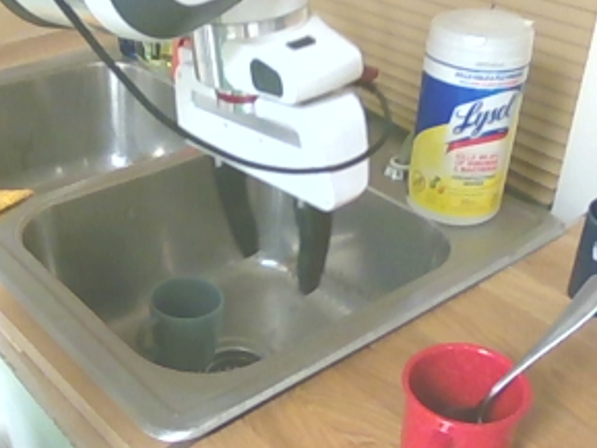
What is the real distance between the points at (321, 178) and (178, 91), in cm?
18.0
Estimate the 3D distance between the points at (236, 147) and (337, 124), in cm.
11.7
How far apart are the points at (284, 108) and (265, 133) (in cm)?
5.0
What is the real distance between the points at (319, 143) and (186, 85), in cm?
16.9
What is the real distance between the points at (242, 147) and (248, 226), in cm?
9.7
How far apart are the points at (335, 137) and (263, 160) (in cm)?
8.3
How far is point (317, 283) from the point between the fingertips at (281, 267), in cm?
4.8
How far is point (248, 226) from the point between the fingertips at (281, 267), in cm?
4.8
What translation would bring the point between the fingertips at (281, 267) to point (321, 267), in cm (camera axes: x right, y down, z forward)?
2.9, 0.2, -4.5
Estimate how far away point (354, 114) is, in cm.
54.1
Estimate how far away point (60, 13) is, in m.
0.507
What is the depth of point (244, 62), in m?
0.540
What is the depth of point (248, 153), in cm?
61.8
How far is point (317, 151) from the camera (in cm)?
53.8
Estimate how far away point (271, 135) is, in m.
0.583
